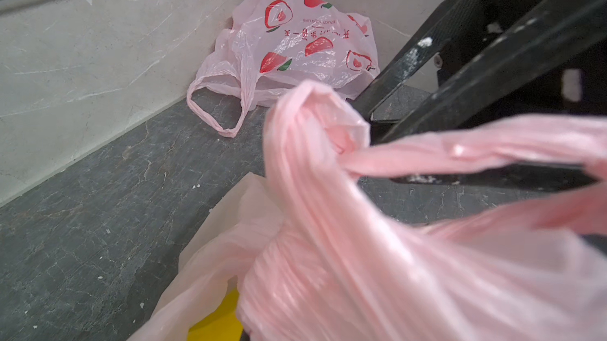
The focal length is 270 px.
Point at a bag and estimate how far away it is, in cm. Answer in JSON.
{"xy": [292, 40], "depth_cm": 55.1}
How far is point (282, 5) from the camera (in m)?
0.58
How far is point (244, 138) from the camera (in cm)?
49.7
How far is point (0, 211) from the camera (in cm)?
40.9
